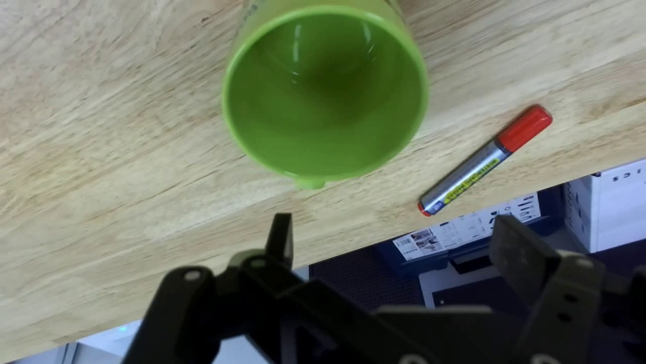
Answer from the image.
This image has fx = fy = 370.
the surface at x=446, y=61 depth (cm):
24.7
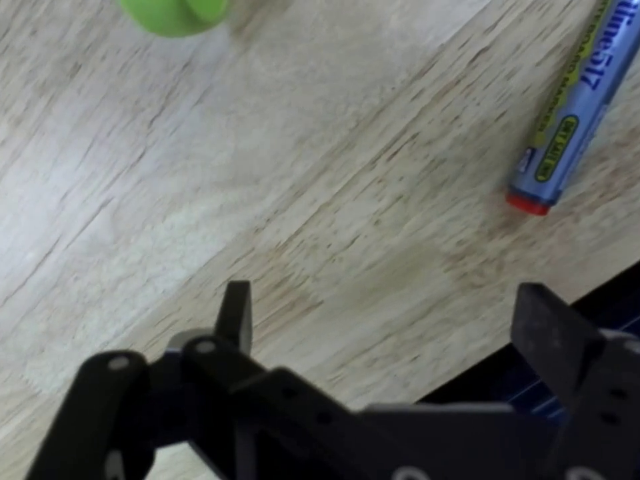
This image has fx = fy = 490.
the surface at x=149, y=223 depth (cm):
22.4
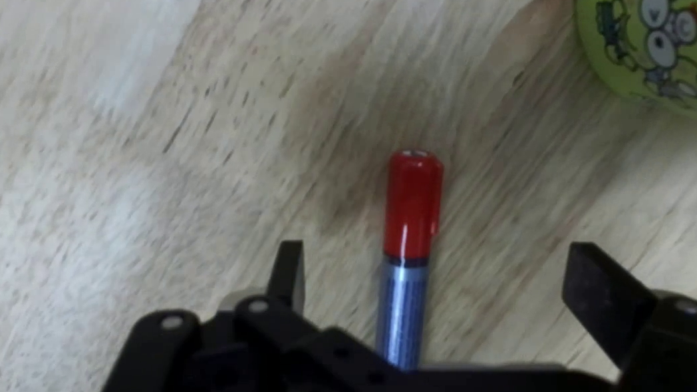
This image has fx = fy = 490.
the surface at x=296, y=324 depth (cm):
10.7
